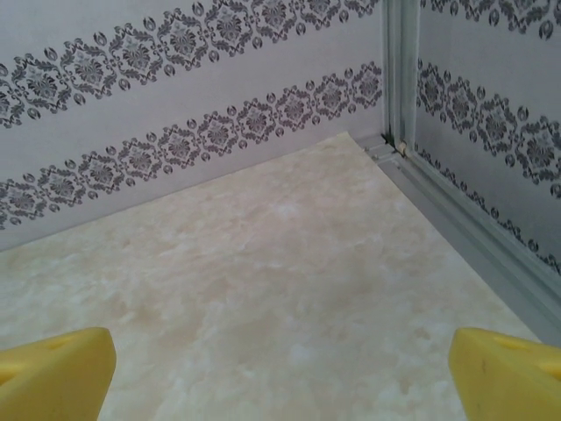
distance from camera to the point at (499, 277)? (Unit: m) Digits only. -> 0.327
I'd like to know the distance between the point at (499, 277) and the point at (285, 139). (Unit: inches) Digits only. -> 12.8
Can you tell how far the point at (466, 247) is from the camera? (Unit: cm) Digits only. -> 35.9
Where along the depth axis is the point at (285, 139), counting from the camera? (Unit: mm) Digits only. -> 513
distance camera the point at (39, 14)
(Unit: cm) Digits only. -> 35.5
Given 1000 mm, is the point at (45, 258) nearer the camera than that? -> Yes.
